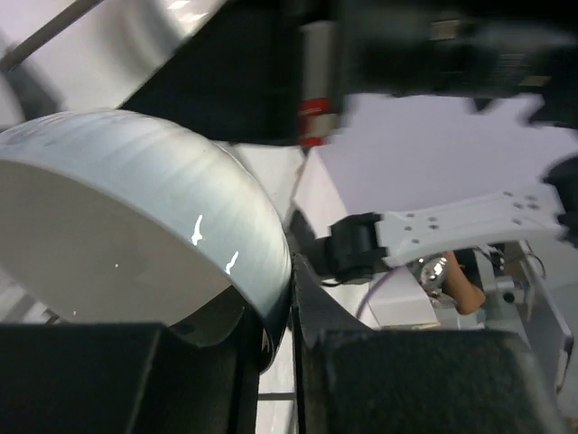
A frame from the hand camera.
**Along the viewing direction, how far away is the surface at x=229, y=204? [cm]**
10.8 cm

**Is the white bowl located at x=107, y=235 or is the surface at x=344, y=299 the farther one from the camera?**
The surface at x=344, y=299

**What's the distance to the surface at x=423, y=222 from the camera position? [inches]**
17.0 in

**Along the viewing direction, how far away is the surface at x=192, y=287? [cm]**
15.8 cm

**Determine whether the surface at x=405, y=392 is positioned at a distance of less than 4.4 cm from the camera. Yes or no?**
Yes

